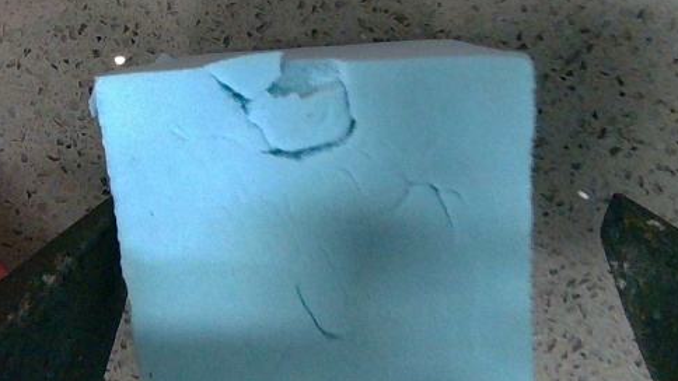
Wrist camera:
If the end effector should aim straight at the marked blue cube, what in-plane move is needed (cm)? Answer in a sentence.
The in-plane displacement between the gripper axis and the marked blue cube amounts to 0.9 cm to the left and 2.0 cm up.
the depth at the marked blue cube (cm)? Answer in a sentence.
From where the picture was taken, the marked blue cube is about 7.4 cm away.
